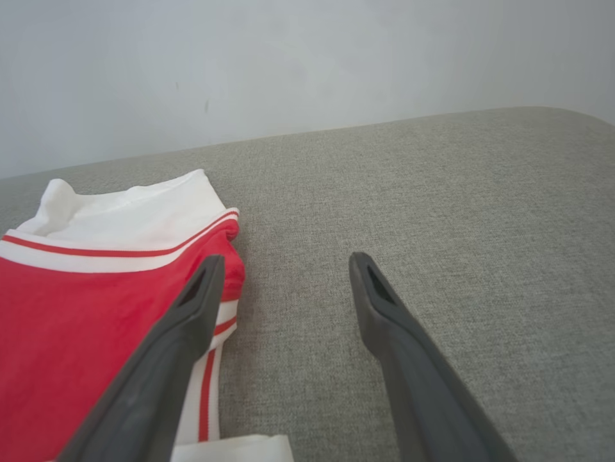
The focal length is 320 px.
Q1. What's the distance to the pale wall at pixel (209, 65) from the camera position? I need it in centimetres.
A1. approximately 42.8 cm

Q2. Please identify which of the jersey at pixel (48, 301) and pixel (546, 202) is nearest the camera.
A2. the jersey at pixel (48, 301)

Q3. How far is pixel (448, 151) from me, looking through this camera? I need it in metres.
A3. approximately 0.260 m

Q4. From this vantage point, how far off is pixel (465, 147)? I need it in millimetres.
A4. approximately 262 mm

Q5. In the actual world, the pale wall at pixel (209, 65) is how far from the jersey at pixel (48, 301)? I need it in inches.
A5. approximately 14.8 in

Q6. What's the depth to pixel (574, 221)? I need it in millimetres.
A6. approximately 181 mm

